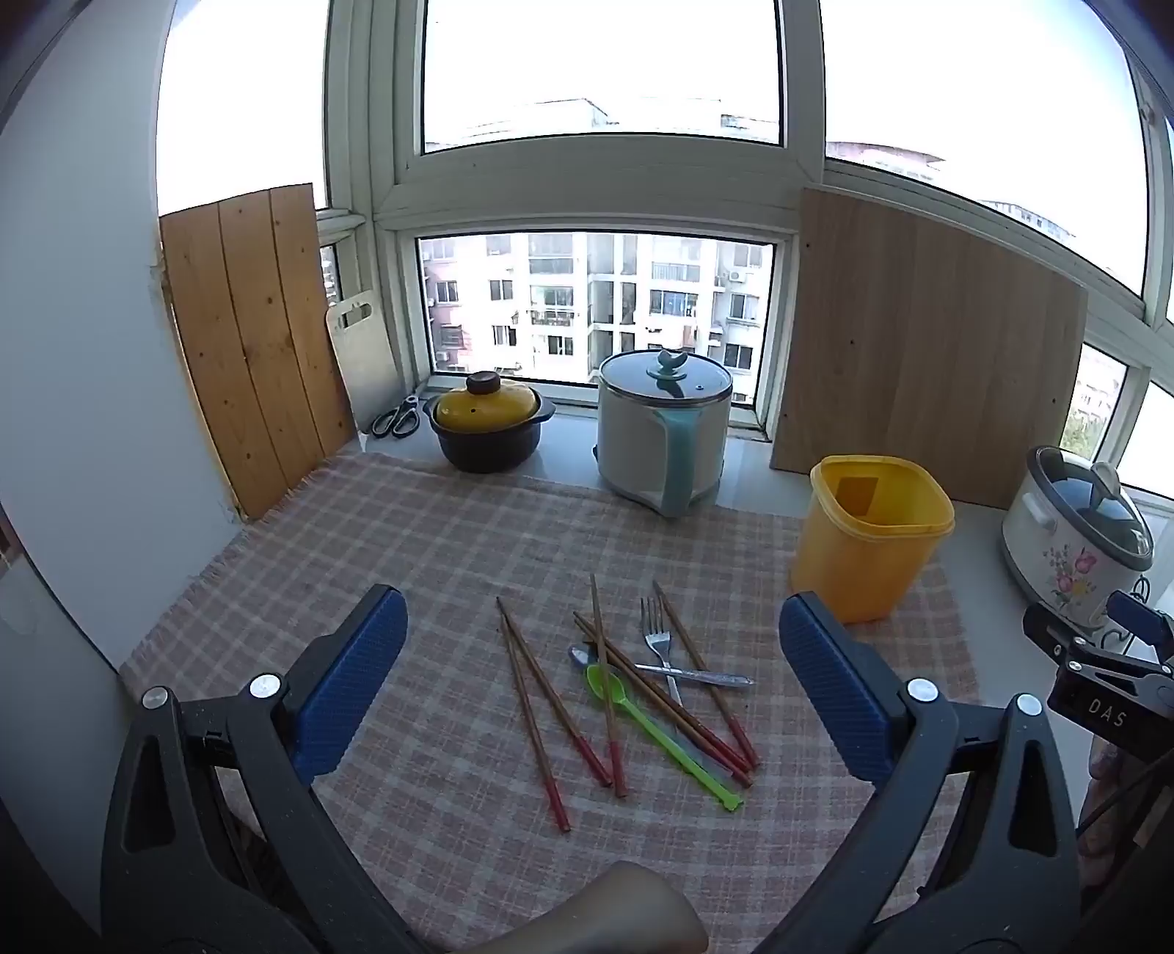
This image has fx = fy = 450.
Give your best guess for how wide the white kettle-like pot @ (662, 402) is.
approximately 6.2 inches
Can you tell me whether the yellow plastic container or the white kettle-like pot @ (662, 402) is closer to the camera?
the yellow plastic container
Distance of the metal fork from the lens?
approximately 15.7 inches
